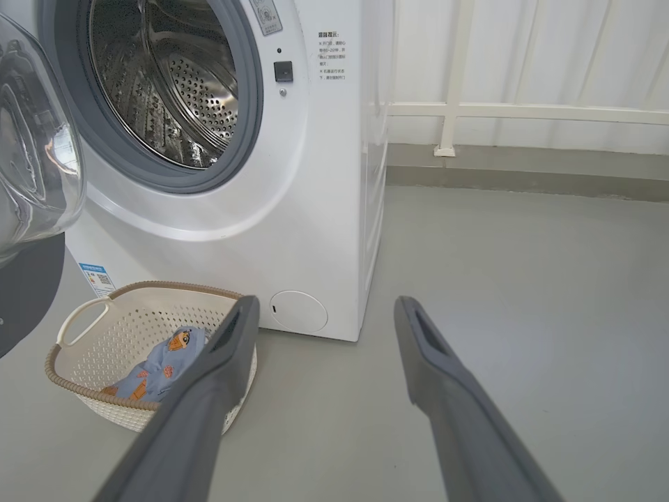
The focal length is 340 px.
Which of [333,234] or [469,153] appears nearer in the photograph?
[333,234]

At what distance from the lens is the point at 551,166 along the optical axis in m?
1.09

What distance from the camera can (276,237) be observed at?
49.0cm

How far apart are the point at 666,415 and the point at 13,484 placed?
2.991ft

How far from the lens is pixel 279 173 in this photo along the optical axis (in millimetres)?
449

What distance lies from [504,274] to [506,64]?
2.162 feet

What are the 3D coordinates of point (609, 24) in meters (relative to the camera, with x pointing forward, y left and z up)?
(0.891, -0.705, 0.582)

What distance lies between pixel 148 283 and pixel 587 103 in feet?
4.07

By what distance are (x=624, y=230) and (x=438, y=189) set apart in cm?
48.3

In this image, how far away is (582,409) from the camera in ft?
1.66

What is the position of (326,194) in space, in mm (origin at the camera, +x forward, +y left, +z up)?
(435, 11, 70)

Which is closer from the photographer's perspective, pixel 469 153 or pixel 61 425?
pixel 61 425

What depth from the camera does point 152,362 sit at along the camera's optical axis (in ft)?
1.71

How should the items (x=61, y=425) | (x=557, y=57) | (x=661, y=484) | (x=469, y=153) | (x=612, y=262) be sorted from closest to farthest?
(x=661, y=484) < (x=61, y=425) < (x=612, y=262) < (x=557, y=57) < (x=469, y=153)

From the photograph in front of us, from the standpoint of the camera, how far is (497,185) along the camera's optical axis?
3.626 ft

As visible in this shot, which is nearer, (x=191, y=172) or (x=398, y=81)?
(x=191, y=172)

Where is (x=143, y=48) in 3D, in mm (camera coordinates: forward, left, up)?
(572, 330, 350)

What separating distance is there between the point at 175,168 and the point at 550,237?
33.92 inches

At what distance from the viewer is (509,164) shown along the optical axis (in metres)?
1.10

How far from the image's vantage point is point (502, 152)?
3.881 ft

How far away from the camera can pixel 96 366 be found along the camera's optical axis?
1.692 feet

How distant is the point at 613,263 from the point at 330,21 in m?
0.81

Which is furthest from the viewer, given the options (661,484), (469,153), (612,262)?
(469,153)
